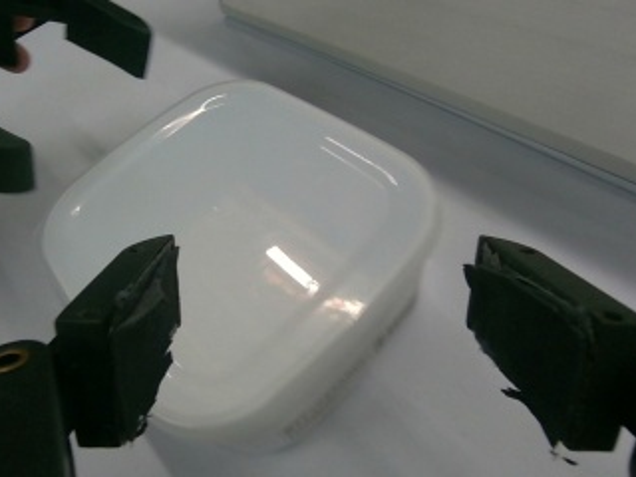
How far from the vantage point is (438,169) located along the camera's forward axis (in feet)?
0.74

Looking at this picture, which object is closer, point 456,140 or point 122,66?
point 122,66

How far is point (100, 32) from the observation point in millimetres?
179

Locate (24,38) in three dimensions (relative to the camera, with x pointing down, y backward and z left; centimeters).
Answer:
(-18.8, -38.5, 27.6)

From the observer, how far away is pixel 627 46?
23.1 centimetres

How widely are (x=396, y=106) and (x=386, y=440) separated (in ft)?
0.59

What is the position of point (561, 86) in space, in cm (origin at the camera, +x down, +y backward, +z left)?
(-7.6, -22.4, -12.1)

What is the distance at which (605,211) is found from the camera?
0.20m

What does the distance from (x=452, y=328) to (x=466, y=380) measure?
0.068 feet

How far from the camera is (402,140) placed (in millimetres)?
241

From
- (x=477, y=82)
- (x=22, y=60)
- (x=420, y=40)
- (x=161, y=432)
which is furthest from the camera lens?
(x=420, y=40)

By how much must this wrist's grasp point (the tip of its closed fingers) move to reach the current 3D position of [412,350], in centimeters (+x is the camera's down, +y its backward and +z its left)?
(3.9, -6.5, -3.7)

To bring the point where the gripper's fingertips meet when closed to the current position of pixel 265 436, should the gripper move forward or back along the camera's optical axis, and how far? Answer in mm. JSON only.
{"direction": "forward", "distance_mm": 53}

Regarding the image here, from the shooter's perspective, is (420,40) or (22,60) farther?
(420,40)

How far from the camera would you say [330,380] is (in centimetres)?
17.5

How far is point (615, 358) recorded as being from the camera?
0.07m

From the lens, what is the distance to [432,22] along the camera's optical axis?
0.27 metres

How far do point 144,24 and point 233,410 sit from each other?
162 mm

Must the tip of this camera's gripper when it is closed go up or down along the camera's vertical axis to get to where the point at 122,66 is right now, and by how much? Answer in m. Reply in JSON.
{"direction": "up", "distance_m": 0.084}

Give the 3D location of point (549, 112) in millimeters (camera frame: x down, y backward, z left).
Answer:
(-61, -215, -111)

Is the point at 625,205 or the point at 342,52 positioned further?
the point at 342,52

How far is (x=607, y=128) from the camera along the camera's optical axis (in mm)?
204

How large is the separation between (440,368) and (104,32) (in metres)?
0.20

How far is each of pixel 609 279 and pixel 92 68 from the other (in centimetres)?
37.2

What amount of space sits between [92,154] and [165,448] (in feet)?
0.65

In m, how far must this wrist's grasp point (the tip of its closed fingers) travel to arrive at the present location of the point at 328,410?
0.08

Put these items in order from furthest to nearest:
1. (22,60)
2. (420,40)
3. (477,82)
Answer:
(420,40)
(477,82)
(22,60)
